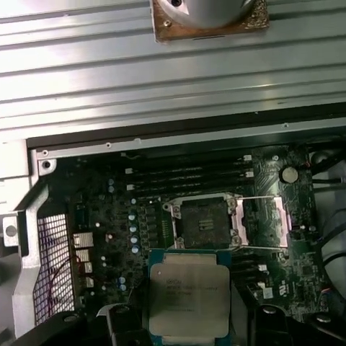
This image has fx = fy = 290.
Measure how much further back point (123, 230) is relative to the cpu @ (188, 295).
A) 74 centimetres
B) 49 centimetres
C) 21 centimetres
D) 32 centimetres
C

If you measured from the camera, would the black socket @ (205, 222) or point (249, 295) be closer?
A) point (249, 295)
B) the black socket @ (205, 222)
A

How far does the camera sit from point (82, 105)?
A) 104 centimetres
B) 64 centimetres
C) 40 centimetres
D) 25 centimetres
C

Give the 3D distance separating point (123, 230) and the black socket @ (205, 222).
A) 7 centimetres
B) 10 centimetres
B

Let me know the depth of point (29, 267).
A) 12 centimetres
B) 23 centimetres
B

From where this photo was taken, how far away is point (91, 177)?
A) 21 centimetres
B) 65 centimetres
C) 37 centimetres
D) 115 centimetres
C

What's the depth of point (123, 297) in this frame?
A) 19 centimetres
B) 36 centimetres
B

